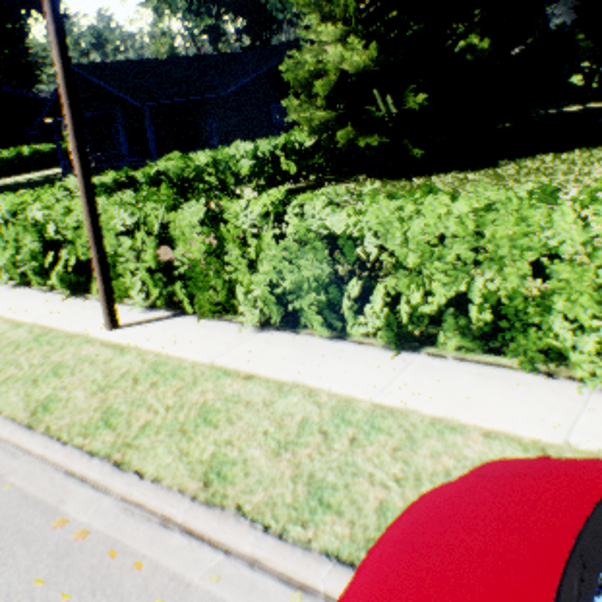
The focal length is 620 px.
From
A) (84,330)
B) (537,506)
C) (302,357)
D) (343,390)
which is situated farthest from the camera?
(84,330)

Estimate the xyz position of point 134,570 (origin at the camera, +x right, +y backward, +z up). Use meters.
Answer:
(-1.20, -4.77, -1.86)

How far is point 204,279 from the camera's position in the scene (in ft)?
29.2

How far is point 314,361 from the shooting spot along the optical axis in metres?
7.39

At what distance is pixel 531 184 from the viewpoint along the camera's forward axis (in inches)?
269

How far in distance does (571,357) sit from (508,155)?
1638cm

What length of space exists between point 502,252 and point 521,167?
13407 millimetres

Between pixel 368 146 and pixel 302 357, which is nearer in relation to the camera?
pixel 302 357

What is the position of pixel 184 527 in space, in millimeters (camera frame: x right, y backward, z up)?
(-911, -5134, -1688)

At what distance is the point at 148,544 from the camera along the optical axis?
5.00 m

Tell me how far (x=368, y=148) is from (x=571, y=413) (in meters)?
15.7

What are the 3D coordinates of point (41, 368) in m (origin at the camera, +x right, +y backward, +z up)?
(-3.37, -8.15, -0.81)

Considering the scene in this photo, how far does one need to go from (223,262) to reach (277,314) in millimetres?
1274

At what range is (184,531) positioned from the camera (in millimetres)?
5101

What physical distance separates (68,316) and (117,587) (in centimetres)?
625

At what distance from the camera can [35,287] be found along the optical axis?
475 inches

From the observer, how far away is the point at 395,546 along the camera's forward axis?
10.8 ft

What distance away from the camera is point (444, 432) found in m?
5.70

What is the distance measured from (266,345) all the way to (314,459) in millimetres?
2615

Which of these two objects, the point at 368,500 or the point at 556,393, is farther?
the point at 556,393

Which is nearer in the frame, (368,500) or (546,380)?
(368,500)

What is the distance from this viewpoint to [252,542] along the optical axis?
4.71 meters

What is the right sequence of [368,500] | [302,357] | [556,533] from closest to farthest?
1. [556,533]
2. [368,500]
3. [302,357]
